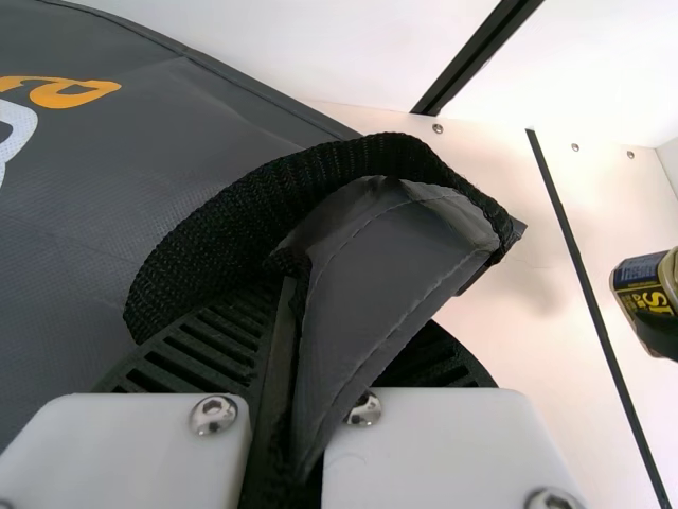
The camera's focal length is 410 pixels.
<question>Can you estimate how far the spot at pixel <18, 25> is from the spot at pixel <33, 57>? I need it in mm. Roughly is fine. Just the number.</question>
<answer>29</answer>
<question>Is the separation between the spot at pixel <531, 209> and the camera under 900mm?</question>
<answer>yep</answer>
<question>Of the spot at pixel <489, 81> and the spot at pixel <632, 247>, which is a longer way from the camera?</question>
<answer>spot at pixel <632, 247></answer>
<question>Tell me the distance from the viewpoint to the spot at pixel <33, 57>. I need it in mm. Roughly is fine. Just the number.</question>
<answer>316</answer>
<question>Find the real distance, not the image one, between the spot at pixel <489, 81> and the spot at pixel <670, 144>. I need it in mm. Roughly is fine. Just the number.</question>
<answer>425</answer>
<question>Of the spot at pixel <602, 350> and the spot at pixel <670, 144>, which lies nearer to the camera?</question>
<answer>spot at pixel <602, 350></answer>
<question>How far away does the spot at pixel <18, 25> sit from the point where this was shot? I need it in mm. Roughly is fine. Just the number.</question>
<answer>319</answer>
